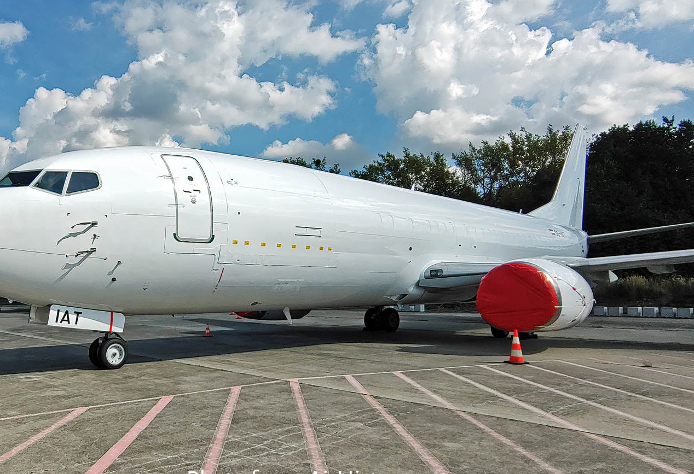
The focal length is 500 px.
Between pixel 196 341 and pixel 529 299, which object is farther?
pixel 196 341

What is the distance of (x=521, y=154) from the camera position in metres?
57.4

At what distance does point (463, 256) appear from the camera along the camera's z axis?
1409 centimetres

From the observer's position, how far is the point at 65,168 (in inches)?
295

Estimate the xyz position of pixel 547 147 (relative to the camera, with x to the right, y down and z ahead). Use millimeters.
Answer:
(21606, -9658, 55877)

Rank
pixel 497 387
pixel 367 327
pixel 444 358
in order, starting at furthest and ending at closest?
pixel 367 327 > pixel 444 358 > pixel 497 387

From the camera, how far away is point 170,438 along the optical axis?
15.0 ft

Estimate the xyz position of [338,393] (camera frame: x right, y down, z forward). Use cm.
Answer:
(-12, 205, 656)

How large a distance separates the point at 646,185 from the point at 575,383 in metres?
38.0

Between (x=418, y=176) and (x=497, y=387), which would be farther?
(x=418, y=176)

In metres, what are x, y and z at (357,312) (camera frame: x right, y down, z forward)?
(0.66, 4.94, 32.75)

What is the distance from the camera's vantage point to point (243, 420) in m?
5.21

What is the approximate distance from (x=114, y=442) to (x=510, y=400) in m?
4.51

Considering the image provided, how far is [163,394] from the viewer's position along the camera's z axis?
6.46 meters

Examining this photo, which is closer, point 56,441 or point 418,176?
point 56,441

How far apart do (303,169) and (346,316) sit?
1601 centimetres

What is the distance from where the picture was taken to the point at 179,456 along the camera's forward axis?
4063 mm

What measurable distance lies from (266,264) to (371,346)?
418cm

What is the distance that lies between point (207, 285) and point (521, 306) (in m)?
6.20

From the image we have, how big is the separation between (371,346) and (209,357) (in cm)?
394

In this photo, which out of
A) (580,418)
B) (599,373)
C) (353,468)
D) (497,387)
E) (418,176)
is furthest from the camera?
(418,176)

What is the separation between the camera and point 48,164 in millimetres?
7518

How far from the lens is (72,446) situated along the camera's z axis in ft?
14.1
